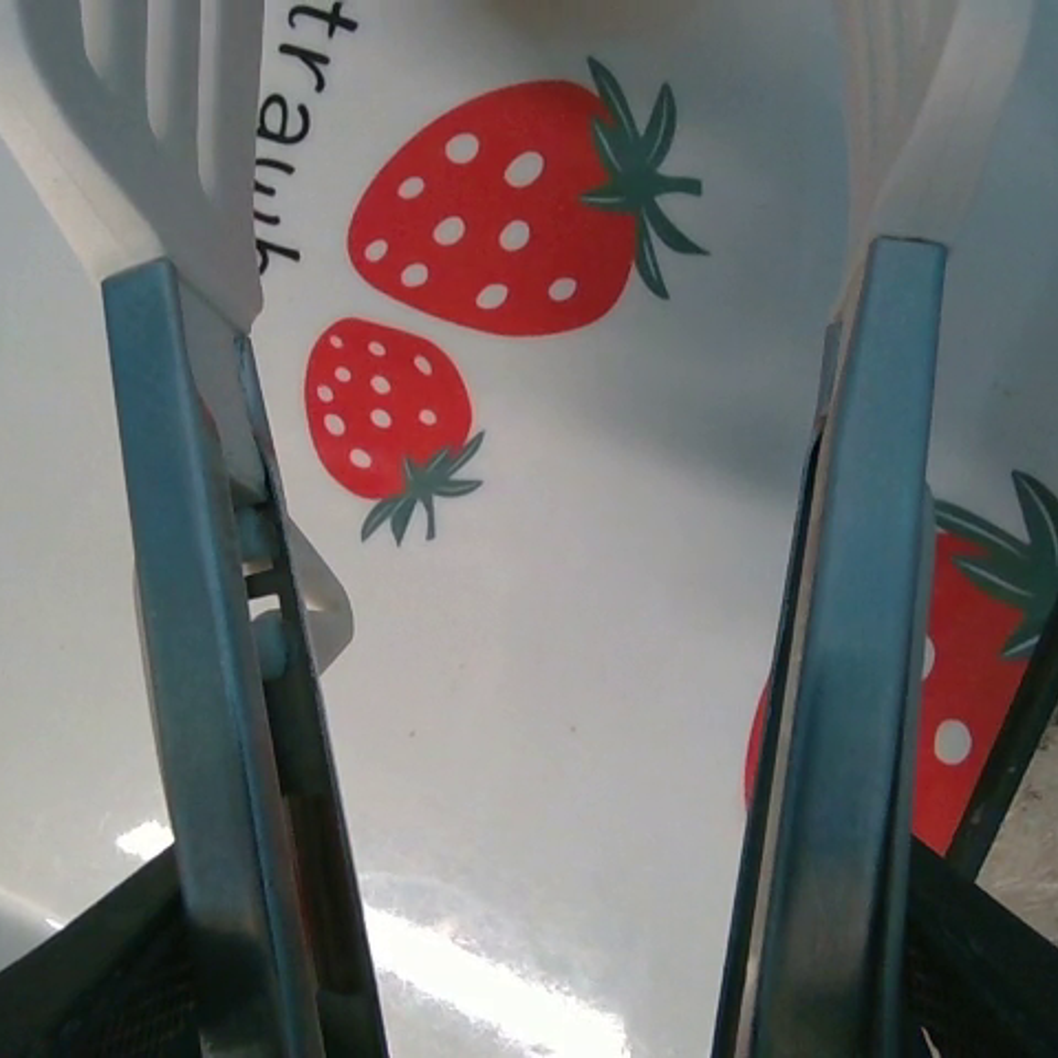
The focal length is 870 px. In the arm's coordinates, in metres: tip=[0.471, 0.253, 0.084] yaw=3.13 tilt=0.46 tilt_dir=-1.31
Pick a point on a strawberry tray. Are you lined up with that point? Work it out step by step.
Strawberry tray: pixel (552, 225)
Going straight down, the gripper lands at: (592, 680)
Offset right in the image ≈ -0.006 m
Offset up in the image ≈ 0.084 m
Image right, in the arm's axes = (cos(yaw), sin(yaw)) = (cos(3.13), sin(3.13)) = (-1.000, 0.012)
Image up, in the arm's axes = (-sin(yaw), cos(yaw)) = (-0.012, -1.000)
Move = offset right · image right + offset up · image up = -0.006 · (-1.000, 0.012) + 0.084 · (-0.012, -1.000) = (0.005, -0.084) m
New position = tip + move = (0.471, 0.253) + (0.005, -0.084) = (0.476, 0.169) m
Length of the move = √(0.005² + (-0.084)²) = 0.084 m
Lined up (within 0.02 m)? 0.084 ≥ 0.02, so no
